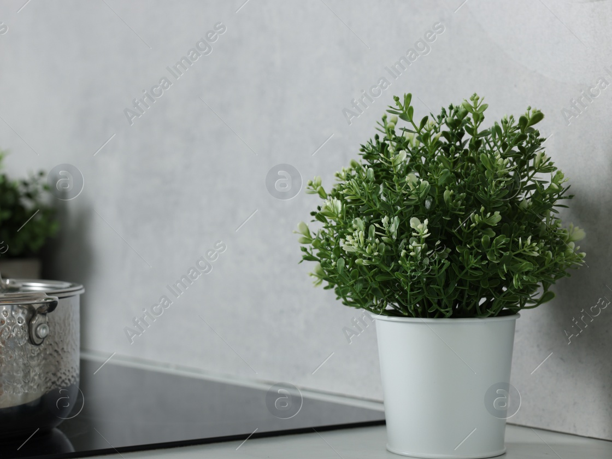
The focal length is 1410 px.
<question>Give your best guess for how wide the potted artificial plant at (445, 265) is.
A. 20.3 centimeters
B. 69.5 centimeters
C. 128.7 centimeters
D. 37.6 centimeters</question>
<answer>A</answer>
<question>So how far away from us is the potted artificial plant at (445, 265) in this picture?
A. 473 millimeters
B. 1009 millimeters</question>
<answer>B</answer>
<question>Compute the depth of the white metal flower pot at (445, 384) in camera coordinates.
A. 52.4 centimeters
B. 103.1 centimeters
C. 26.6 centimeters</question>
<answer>B</answer>
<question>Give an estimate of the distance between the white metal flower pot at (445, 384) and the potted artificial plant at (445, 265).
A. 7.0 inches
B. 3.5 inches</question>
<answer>B</answer>
